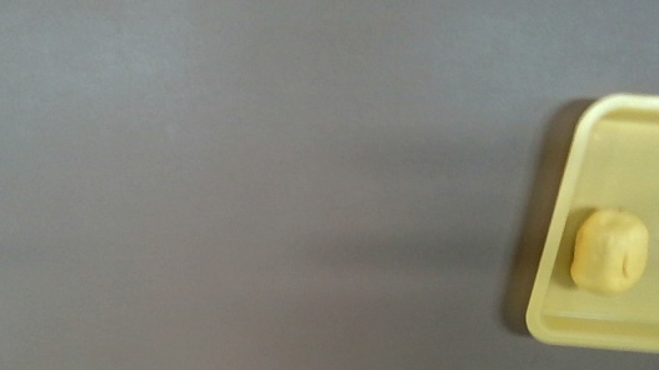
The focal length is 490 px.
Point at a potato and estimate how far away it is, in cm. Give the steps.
Position in the image: (610, 258)
Edge pixels: (604, 292), (618, 210)
Apparent size = √((618 − 604)² + (292 − 210)²) = 83 px
Real size ≈ 8.5 cm
Depth = focal length × real size / apparent size = 490 × 8.5 / 83 = 50.2 cm
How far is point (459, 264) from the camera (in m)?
0.526
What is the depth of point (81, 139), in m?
0.497
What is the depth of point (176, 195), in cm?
51.2
